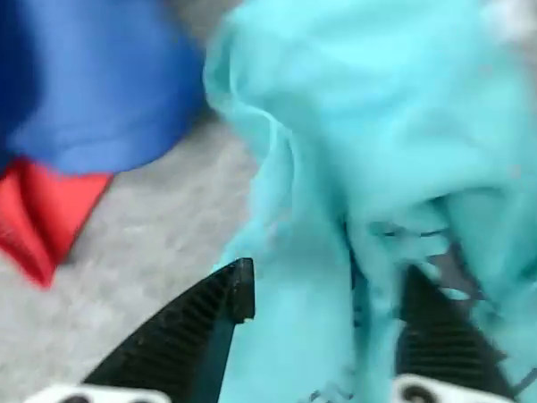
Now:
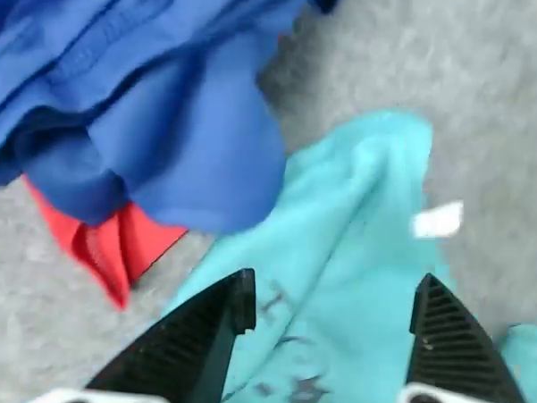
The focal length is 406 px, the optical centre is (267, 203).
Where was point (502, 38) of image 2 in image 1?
out of view
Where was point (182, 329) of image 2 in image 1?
on the gripper
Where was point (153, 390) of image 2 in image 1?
on the gripper
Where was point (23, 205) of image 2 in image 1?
out of view
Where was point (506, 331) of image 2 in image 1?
out of view
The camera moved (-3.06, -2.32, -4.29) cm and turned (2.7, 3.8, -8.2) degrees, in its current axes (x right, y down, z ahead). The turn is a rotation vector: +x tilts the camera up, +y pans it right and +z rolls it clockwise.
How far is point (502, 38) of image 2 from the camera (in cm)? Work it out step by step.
In image 1: out of view, so can't triangulate
Estimated depth ≈ 17.1 cm
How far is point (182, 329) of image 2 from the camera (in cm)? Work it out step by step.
In image 1: it moves with the camera, so can't triangulate
Estimated depth ≈ 9.8 cm
